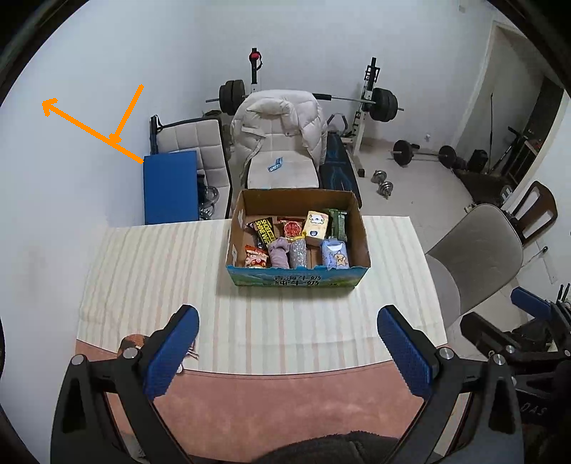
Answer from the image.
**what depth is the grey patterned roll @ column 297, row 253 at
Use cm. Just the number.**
54.2

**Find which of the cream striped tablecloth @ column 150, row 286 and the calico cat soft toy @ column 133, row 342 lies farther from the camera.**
cream striped tablecloth

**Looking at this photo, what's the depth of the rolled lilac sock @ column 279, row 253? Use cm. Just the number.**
53.8

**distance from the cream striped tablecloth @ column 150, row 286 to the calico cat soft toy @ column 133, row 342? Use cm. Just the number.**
16.6

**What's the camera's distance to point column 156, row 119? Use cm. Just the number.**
85.9

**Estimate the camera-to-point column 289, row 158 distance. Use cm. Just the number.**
131.2

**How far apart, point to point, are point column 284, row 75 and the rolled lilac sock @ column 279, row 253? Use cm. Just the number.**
164.1

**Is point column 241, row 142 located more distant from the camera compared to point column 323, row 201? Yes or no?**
yes

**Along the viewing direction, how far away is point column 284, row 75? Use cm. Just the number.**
146.8

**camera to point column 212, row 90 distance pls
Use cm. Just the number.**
153.7

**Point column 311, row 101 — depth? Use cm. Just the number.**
111.3

